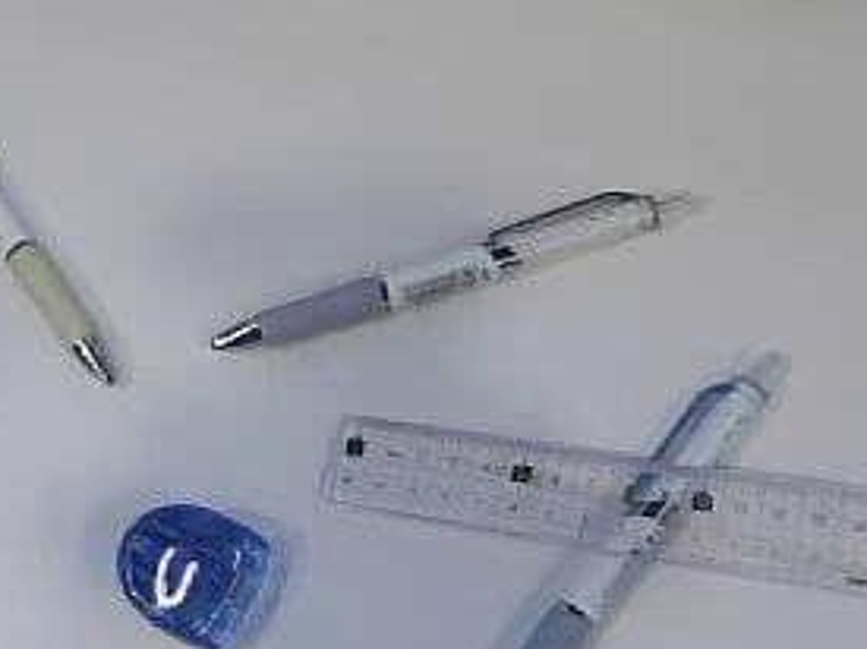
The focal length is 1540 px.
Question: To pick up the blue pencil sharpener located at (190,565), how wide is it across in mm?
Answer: 44 millimetres

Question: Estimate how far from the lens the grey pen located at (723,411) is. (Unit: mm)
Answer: 435 millimetres

